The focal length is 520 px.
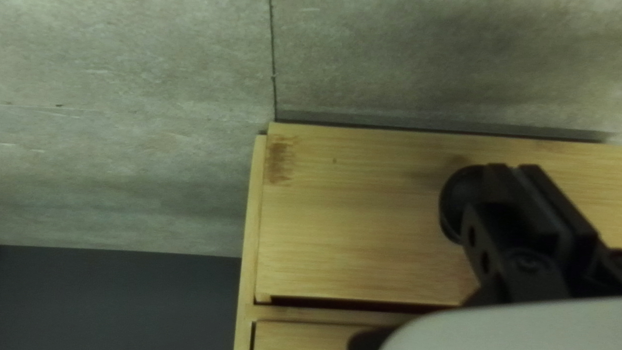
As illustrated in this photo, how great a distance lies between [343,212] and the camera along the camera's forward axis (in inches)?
8.21

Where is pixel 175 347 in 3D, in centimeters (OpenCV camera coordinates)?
(-13.4, 17.1, 50.8)

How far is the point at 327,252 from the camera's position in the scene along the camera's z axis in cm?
20.2

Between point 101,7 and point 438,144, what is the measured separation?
14.1cm

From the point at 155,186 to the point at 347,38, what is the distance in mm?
192

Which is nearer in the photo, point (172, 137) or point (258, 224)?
point (258, 224)

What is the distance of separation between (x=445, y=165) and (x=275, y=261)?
8.4 cm

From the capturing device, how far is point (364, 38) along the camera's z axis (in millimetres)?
172

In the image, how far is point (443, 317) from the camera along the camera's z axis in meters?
0.081

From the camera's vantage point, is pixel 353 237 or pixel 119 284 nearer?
pixel 353 237

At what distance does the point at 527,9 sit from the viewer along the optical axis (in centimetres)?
15.5

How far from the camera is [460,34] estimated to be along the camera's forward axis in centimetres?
16.7

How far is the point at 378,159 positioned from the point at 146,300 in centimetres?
38.1

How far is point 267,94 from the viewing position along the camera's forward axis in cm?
20.7

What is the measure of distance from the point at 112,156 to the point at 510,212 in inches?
8.49

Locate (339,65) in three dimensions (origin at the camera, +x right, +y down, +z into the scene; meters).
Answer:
(0.010, -0.039, 0.187)

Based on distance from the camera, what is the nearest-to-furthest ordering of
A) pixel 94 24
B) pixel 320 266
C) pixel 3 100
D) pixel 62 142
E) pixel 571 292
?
pixel 571 292 < pixel 94 24 < pixel 320 266 < pixel 3 100 < pixel 62 142

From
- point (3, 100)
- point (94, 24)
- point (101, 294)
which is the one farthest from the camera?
point (101, 294)

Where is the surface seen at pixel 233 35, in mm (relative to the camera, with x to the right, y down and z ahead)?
(-26, -47, 173)

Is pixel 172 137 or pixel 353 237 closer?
pixel 353 237

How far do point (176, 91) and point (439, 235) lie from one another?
0.121 meters

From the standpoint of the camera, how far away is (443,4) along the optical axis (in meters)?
0.154

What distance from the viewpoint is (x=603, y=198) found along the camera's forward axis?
0.718 feet
